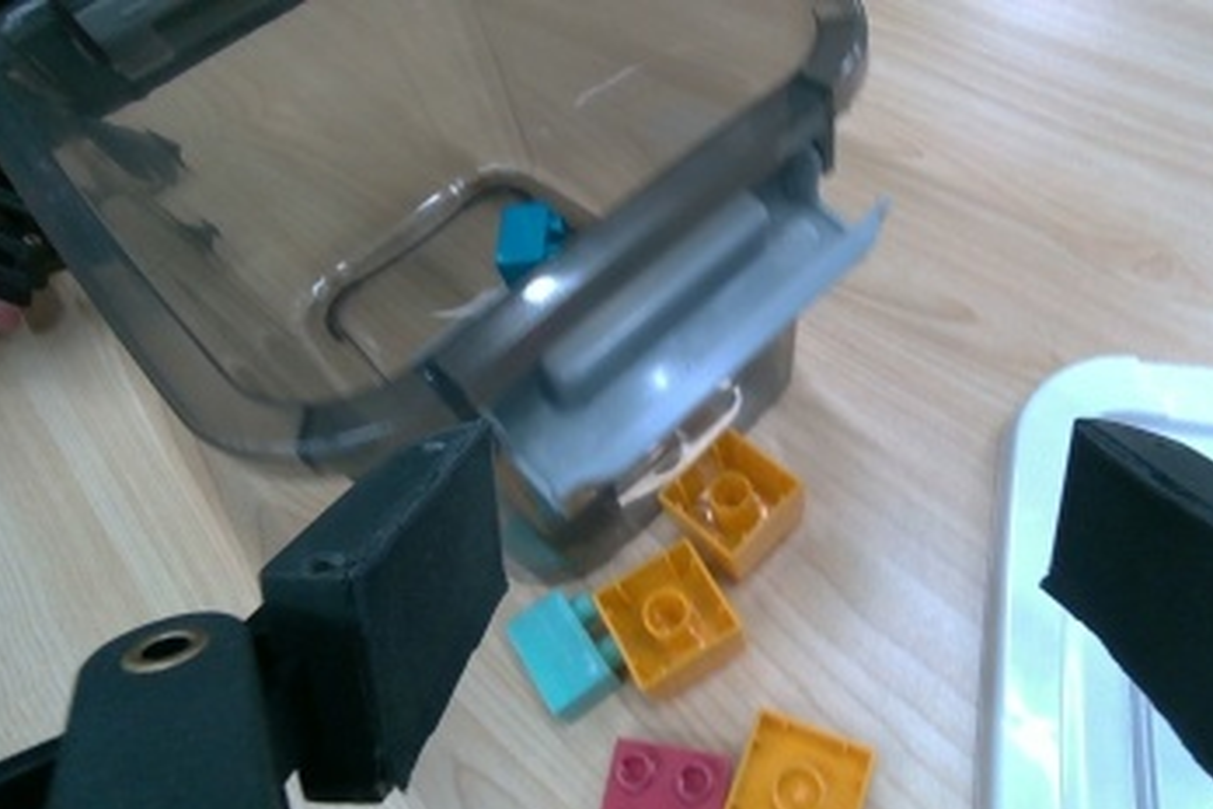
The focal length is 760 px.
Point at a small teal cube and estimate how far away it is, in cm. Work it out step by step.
Position in the image: (573, 657)
Opposite edges: (539, 599), (595, 704)
Span in pixels = sqrt((595 - 539)^2 + (704 - 599)^2) = 119 px
Actual span ≈ 3.4 cm
Depth = focal length * actual span / span in pixels = 760 * 3.4 / 119 = 21.7 cm
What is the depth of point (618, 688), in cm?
22.1
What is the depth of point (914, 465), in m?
0.24
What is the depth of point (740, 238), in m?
0.16
